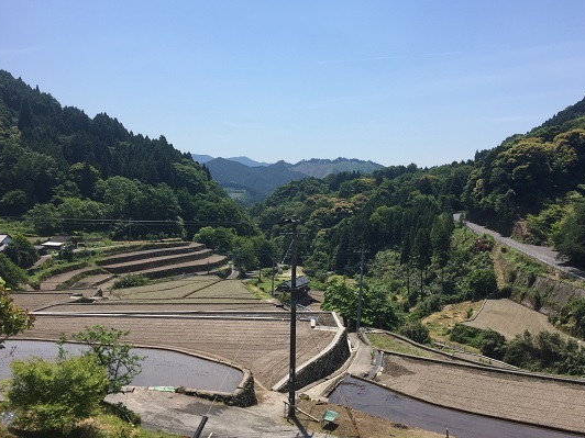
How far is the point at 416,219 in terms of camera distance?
222ft

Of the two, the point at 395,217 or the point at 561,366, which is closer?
the point at 561,366

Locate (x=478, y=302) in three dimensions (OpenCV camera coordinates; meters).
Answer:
(16.97, 7.61, 42.14)

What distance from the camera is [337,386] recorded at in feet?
63.8

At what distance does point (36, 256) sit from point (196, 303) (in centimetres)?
2260

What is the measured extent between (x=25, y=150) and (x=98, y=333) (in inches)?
2622

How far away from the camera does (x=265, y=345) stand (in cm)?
2273

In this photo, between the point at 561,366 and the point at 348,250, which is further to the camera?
the point at 348,250

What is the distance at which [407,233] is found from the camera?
206 ft

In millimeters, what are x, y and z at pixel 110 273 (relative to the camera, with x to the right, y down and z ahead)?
(-18893, 5717, 48895)

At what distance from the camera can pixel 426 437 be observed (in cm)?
1420

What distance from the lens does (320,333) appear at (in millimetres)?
24407

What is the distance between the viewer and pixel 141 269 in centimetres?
5134

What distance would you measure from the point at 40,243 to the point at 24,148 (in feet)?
83.3

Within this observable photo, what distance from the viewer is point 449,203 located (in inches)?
3034

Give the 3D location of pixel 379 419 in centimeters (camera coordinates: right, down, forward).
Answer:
(289, 666, 1541)

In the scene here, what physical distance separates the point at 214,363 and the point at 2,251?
3422 cm

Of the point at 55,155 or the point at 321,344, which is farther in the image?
the point at 55,155

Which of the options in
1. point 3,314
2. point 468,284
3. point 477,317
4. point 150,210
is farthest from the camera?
point 150,210

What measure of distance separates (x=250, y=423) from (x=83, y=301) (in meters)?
25.8

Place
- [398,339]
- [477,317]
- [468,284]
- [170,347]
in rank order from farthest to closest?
1. [468,284]
2. [477,317]
3. [398,339]
4. [170,347]

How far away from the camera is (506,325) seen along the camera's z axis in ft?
115

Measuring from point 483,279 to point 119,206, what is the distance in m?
49.3
